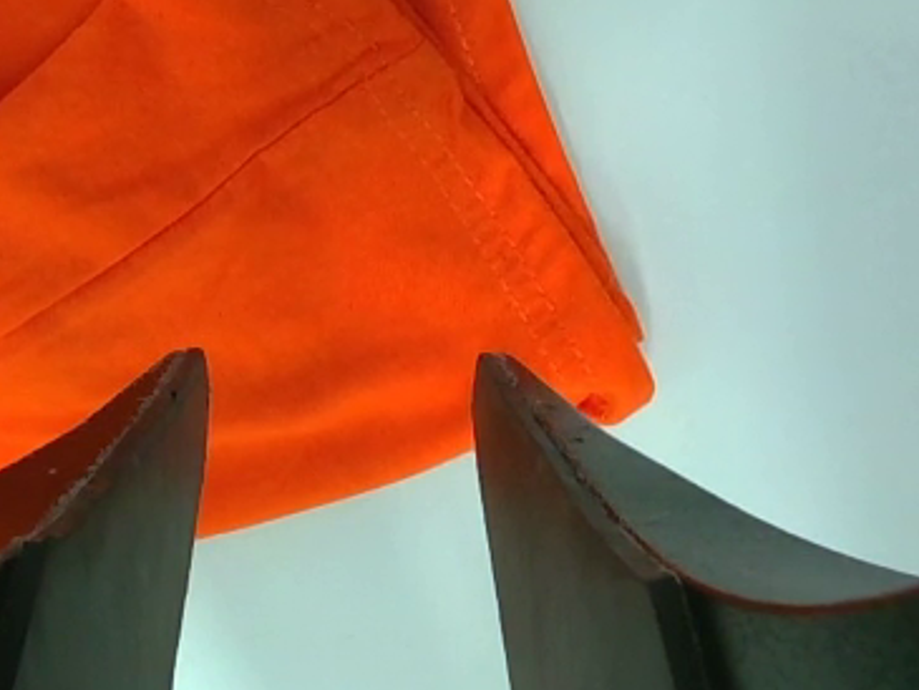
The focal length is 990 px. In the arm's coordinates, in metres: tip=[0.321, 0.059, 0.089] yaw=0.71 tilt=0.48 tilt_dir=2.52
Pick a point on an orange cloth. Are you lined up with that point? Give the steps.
Orange cloth: at (23, 26)
Going straight down, the gripper lands at: (382, 202)
Error right in the picture ≈ -0.074 m
Error up in the picture ≈ 0.038 m
Picture right, in the arm's axes = (cos(yaw), sin(yaw)) = (cos(0.71), sin(0.71)) = (0.758, 0.652)
Picture up, in the arm's axes = (-sin(yaw), cos(yaw)) = (-0.652, 0.758)
Move = error right × picture right + error up × picture up = -0.074 × (0.758, 0.652) + 0.038 × (-0.652, 0.758) = (-0.081, -0.019) m
Target = tip + move = (0.321, 0.059) + (-0.081, -0.019) = (0.240, 0.040) m
Length of the move = √((-0.081)² + (-0.019)²) = 0.083 m
Lined up (within 0.02 m)? 0.083 ≥ 0.02, so no
